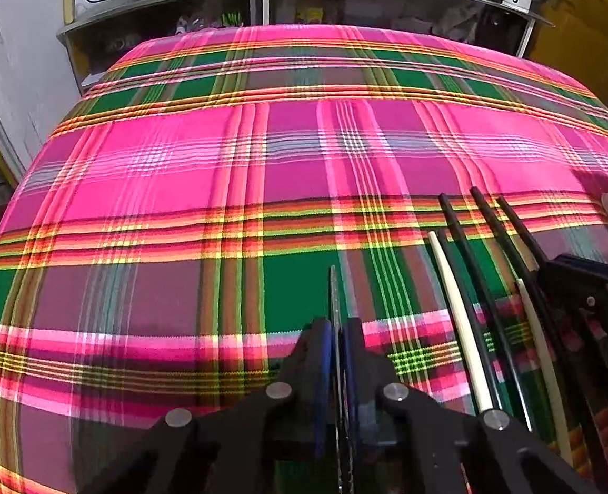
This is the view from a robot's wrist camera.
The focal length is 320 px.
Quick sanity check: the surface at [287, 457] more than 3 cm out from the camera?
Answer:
Yes
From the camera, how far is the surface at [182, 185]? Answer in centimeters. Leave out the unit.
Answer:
17.4
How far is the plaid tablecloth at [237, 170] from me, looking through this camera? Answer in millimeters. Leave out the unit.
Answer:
181
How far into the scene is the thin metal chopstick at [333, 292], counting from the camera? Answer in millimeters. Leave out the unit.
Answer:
137
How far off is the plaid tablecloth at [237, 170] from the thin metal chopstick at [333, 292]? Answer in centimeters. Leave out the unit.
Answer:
9.3
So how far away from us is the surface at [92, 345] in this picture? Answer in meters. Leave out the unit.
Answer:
0.119
